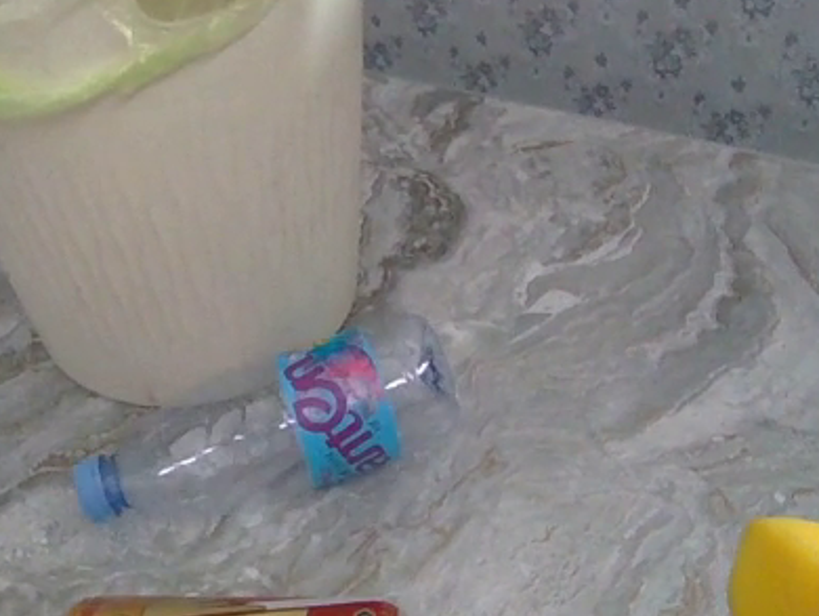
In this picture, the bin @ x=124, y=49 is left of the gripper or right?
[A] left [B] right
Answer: [A]
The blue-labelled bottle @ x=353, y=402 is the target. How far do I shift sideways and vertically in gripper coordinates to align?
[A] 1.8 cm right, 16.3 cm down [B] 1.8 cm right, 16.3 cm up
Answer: [A]
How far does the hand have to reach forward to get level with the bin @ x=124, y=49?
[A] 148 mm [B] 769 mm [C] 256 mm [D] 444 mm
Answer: [C]
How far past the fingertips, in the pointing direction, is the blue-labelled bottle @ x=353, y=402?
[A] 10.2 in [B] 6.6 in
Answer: [A]
